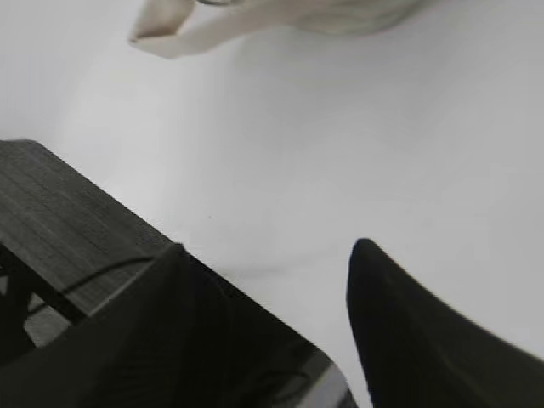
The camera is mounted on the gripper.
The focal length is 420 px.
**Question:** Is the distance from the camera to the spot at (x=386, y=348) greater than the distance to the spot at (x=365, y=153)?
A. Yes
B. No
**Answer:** B. No

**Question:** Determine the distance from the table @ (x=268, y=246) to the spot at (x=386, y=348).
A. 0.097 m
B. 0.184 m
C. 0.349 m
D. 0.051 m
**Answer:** B. 0.184 m

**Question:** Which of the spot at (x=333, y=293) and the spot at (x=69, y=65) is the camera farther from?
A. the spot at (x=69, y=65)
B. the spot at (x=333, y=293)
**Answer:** A. the spot at (x=69, y=65)

